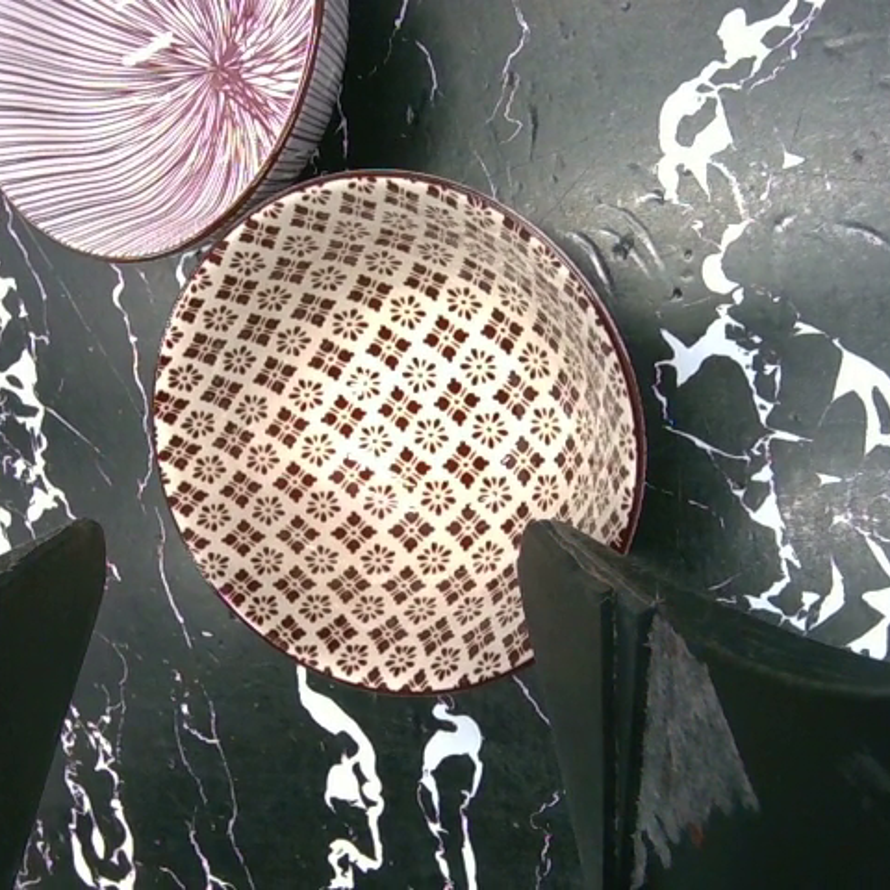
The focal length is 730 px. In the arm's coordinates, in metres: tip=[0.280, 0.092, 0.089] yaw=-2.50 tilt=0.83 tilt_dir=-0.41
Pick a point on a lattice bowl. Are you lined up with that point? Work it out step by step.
Lattice bowl: pixel (394, 375)
Where the gripper would land, going straight down: (423, 475)
Offset right in the image ≈ -0.010 m
Offset up in the image ≈ 0.028 m
Image right, in the arm's axes = (cos(yaw), sin(yaw)) = (cos(-2.50), sin(-2.50)) = (-0.801, -0.598)
Image up, in the arm's axes = (-sin(yaw), cos(yaw)) = (0.598, -0.801)
Move = offset right * image right + offset up * image up = -0.010 * (-0.801, -0.598) + 0.028 * (0.598, -0.801) = (0.025, -0.016) m
Target = tip + move = (0.280, 0.092) + (0.025, -0.016) = (0.305, 0.076) m
Length of the move = sqrt(0.025^2 + (-0.016)^2) = 0.030 m
Lined up (within 0.02 m)? 0.030 >= 0.02, so no
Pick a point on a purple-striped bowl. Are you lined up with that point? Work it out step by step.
Purple-striped bowl: pixel (134, 121)
Where the gripper would land, going straight down: (423, 475)
Offset right in the image ≈ -0.091 m
Offset up in the image ≈ 0.100 m
Image right, in the arm's axes = (cos(yaw), sin(yaw)) = (cos(-2.50), sin(-2.50)) = (-0.801, -0.598)
Image up, in the arm's axes = (-sin(yaw), cos(yaw)) = (0.598, -0.801)
Move = offset right * image right + offset up * image up = -0.091 * (-0.801, -0.598) + 0.100 * (0.598, -0.801) = (0.133, -0.026) m
Target = tip + move = (0.280, 0.092) + (0.133, -0.026) = (0.413, 0.066) m
Length of the move = sqrt(0.133^2 + (-0.026)^2) = 0.136 m
Lined up (within 0.02 m)? 0.136 >= 0.02, so no
